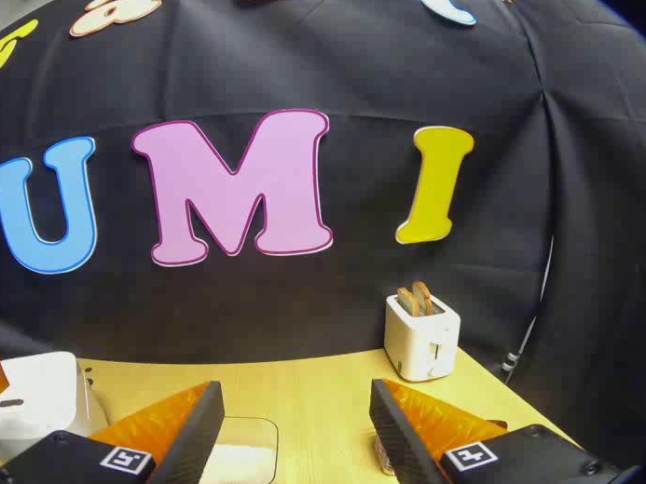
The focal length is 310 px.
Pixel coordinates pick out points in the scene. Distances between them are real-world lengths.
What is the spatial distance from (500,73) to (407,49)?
0.29m

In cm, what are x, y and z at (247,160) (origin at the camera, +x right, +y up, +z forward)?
(-12.6, 16.1, 48.7)

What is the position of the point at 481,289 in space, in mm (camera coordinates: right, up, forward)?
(413, -132, 687)

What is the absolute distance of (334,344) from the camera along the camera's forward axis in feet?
2.23

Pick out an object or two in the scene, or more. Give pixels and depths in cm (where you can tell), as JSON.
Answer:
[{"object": "holder", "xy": [383, 457]}, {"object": "rice box", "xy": [244, 463], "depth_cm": 32.7}, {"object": "cooker", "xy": [29, 398]}, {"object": "toaster", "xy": [422, 336], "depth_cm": 53.1}]

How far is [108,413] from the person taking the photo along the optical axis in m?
0.41

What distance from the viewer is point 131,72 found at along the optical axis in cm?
38.3

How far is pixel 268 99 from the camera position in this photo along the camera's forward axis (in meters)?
0.47

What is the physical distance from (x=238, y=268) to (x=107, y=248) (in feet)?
0.90

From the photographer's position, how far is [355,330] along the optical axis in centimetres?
68.1

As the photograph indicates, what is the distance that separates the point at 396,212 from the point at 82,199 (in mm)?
635

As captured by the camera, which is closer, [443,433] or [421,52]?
[443,433]

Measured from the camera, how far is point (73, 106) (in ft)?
1.20

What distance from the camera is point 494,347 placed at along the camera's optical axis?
693 mm

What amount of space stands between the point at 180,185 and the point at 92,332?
19.08 inches

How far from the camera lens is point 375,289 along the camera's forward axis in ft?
2.15

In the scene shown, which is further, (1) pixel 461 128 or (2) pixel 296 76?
(1) pixel 461 128

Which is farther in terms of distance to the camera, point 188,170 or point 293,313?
point 293,313
